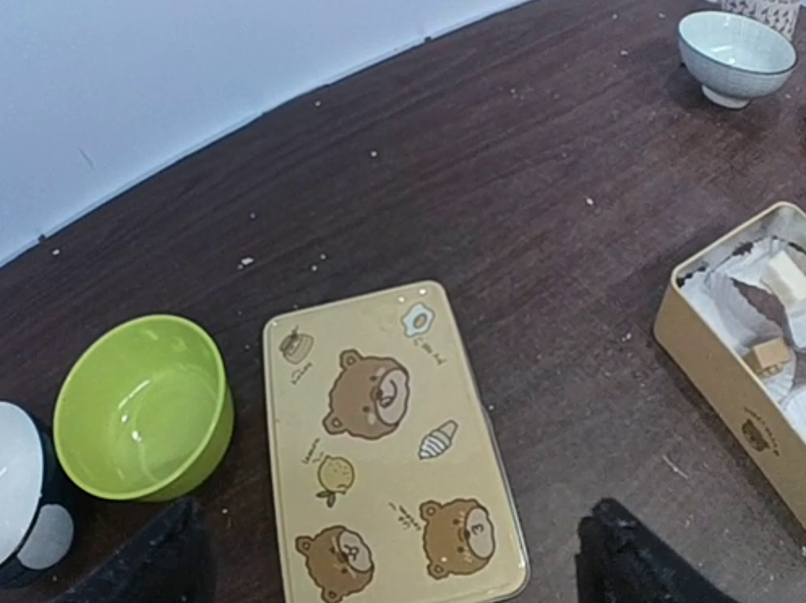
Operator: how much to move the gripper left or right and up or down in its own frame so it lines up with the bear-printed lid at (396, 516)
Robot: right 0.001 m and down 0.132 m
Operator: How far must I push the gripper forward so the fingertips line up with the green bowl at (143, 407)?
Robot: 0.177 m
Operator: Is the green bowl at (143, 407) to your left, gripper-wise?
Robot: yep
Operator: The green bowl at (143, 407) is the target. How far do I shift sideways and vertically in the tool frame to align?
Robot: left 0.158 m and down 0.131 m
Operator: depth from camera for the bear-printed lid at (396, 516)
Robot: 0.244 m
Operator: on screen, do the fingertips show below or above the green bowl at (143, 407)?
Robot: below
